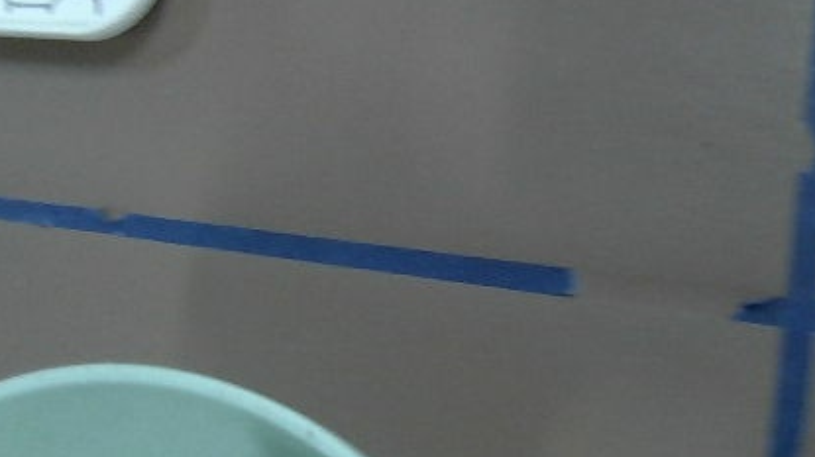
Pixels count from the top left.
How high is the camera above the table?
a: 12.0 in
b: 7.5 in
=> a
